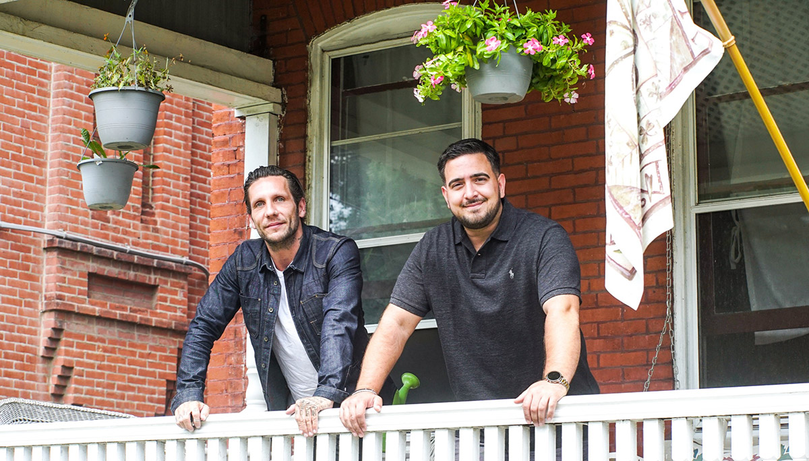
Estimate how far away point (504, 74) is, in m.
4.664
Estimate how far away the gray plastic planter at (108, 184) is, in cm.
619.9
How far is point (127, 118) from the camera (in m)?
5.500
